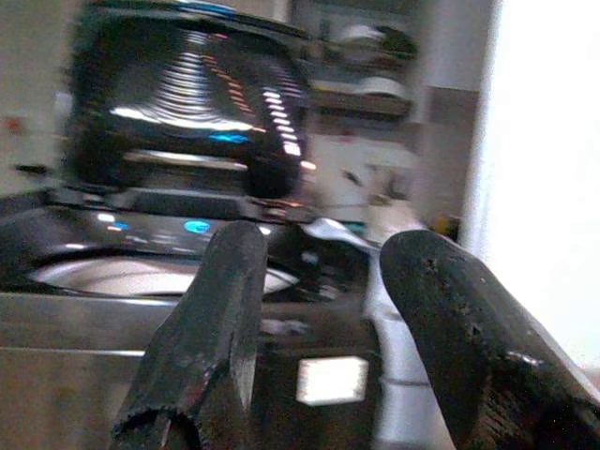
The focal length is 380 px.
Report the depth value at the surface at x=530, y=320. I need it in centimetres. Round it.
7 centimetres
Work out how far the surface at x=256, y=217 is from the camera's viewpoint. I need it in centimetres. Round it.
71 centimetres
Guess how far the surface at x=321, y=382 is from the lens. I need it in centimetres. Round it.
34 centimetres
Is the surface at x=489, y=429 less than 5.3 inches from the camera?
Yes
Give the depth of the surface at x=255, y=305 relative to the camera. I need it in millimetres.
78 millimetres
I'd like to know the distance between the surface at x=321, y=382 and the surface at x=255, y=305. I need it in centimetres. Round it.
30 centimetres
